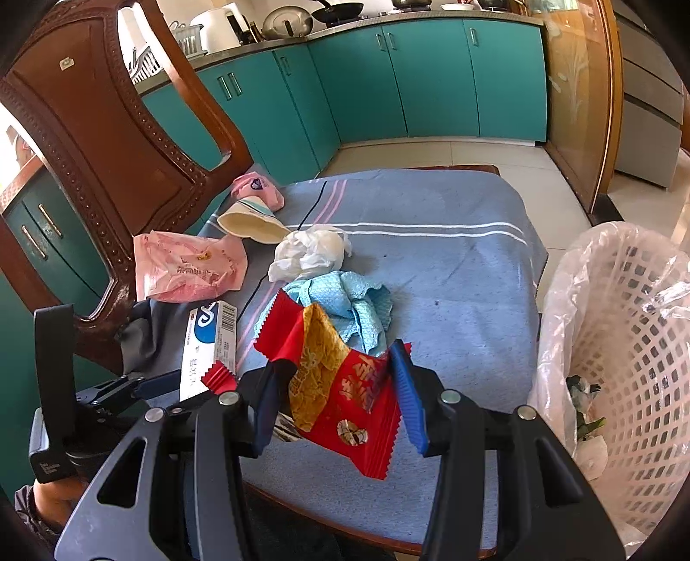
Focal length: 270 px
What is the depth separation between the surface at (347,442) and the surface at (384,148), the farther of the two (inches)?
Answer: 52.7 inches
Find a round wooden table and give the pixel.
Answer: not visible
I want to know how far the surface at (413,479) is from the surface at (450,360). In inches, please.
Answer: 3.3 inches
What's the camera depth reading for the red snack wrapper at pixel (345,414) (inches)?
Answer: 3.9 inches
